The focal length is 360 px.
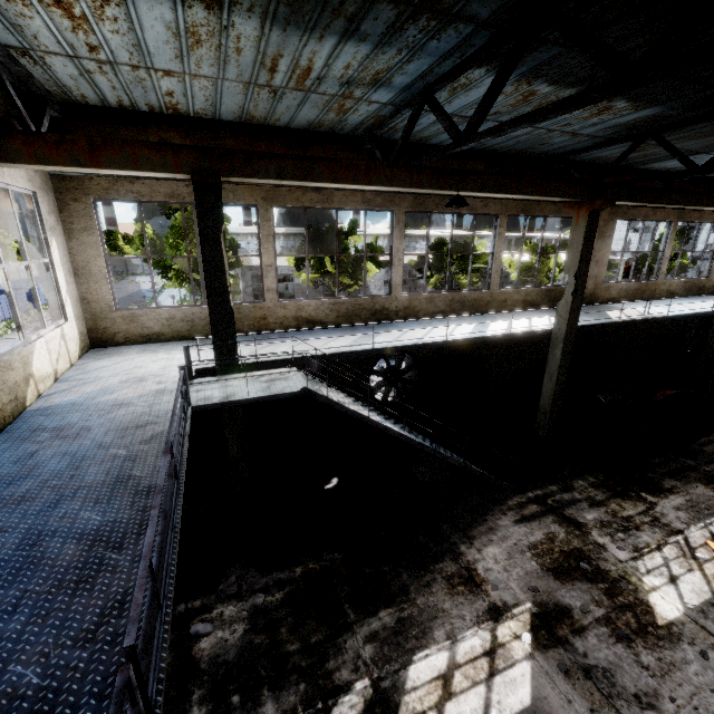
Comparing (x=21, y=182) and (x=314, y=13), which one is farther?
(x=21, y=182)

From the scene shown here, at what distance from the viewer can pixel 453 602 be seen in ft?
22.9

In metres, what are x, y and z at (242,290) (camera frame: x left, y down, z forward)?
(9.97, -5.79, 31.12)

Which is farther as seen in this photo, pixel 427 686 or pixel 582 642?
pixel 582 642

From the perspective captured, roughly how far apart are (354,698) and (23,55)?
11.5 meters

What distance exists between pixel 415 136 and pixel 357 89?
3.54m

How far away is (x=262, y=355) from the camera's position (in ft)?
27.1

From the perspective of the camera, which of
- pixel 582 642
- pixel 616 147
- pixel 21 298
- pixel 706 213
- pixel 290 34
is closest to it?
pixel 290 34

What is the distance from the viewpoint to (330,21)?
16.3 ft

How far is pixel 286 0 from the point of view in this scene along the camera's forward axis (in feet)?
14.9

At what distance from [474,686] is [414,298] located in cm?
971

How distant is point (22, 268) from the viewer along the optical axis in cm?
4978

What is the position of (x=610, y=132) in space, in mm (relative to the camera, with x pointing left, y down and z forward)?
(-6943, -6149, 9766)

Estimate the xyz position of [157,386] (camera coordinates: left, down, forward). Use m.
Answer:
(3.80, 0.56, 6.80)

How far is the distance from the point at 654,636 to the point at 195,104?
13814 millimetres

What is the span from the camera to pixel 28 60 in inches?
235

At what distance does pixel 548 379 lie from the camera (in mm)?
11703

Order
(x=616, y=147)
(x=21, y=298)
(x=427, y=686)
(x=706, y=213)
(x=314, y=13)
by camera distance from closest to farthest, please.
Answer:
(x=314, y=13) < (x=427, y=686) < (x=616, y=147) < (x=706, y=213) < (x=21, y=298)

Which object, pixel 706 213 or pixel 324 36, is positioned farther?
pixel 706 213

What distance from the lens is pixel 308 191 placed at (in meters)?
9.91

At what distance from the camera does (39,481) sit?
163 inches

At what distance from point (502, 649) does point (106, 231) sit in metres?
92.4

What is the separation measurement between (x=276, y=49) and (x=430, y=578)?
10.1 metres
